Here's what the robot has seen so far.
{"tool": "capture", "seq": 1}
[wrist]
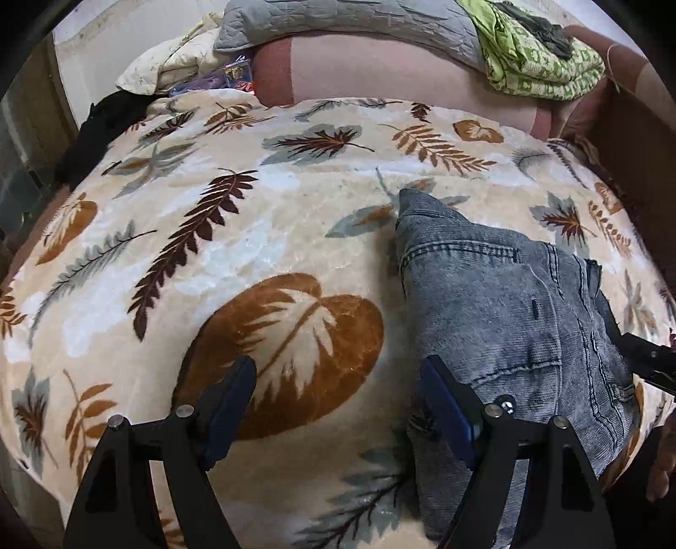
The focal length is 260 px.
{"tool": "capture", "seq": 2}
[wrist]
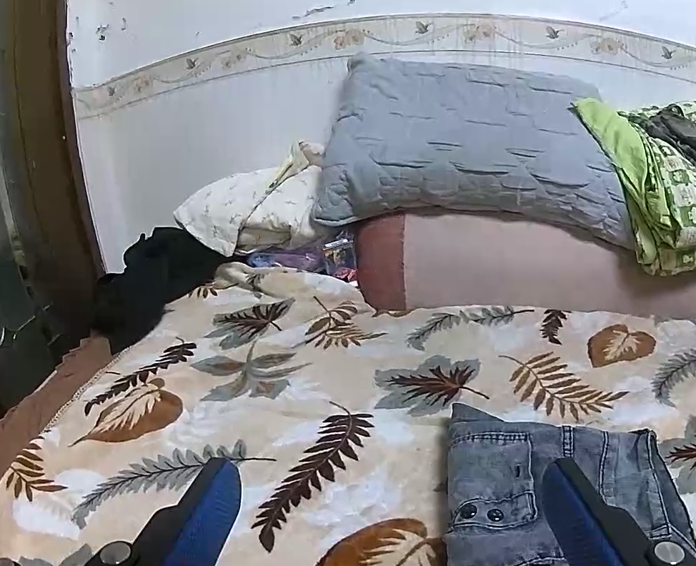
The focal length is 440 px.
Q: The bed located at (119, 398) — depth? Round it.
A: Roughly 58 cm.
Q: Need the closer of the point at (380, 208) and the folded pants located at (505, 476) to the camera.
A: The folded pants located at (505, 476).
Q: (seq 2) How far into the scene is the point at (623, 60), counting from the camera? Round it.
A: Roughly 80 cm.
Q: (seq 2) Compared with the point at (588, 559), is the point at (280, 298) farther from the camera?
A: Yes.
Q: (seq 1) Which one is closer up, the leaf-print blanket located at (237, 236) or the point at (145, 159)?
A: The leaf-print blanket located at (237, 236).
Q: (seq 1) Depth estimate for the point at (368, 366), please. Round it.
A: Roughly 16 cm.
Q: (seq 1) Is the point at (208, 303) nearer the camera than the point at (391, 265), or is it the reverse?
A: The point at (208, 303).
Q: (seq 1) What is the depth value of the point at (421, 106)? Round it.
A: Roughly 44 cm.
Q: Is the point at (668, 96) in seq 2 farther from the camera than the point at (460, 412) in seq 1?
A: Yes.
